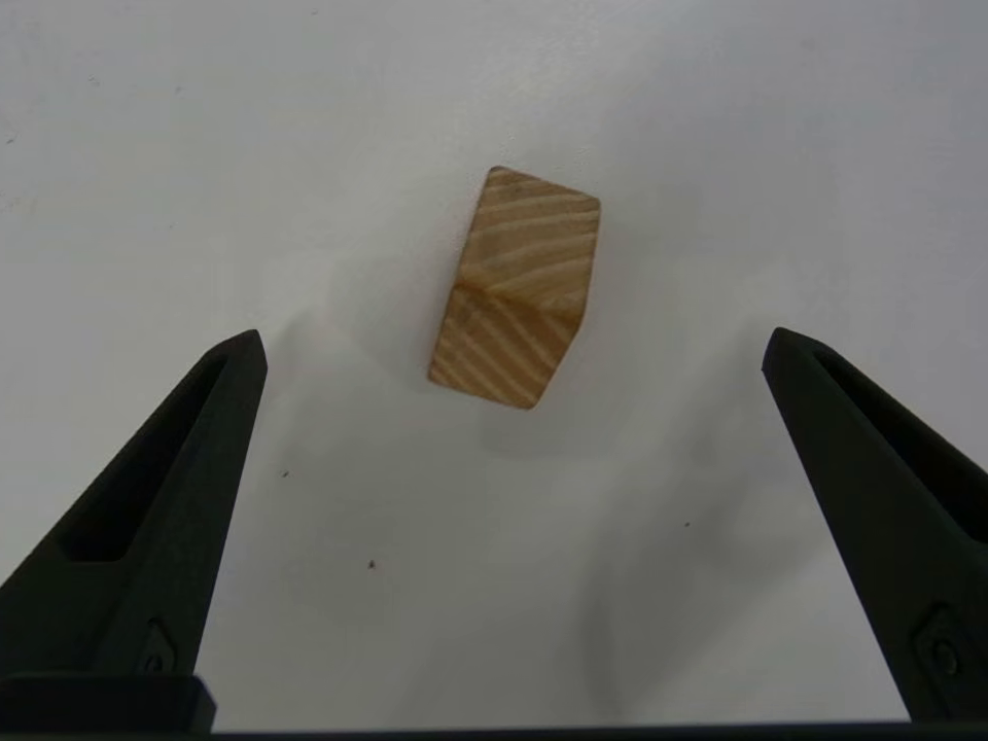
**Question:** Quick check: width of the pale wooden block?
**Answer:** Approx. 2.4 cm.

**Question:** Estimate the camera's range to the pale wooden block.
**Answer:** Approx. 12.4 cm.

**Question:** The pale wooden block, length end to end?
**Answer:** Approx. 4.7 cm.

